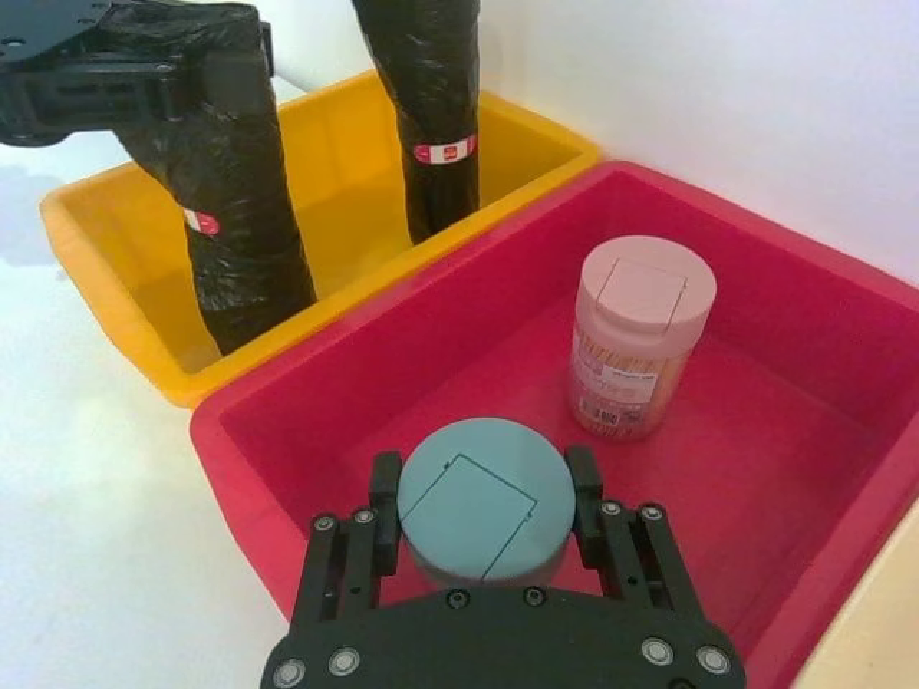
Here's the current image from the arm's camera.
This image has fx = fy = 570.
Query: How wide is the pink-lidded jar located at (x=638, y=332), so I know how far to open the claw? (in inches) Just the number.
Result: 1.8
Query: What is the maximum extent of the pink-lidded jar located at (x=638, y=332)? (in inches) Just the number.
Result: 3.4
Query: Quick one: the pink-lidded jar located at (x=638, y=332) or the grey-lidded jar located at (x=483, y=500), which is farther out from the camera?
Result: pink-lidded jar
